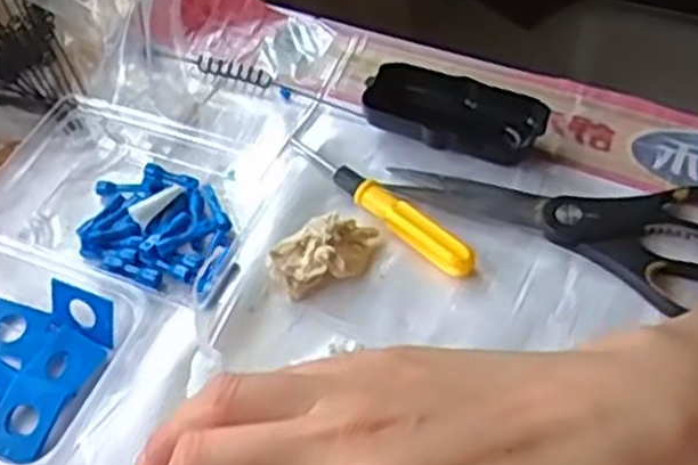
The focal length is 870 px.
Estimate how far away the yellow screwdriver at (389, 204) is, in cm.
51.6
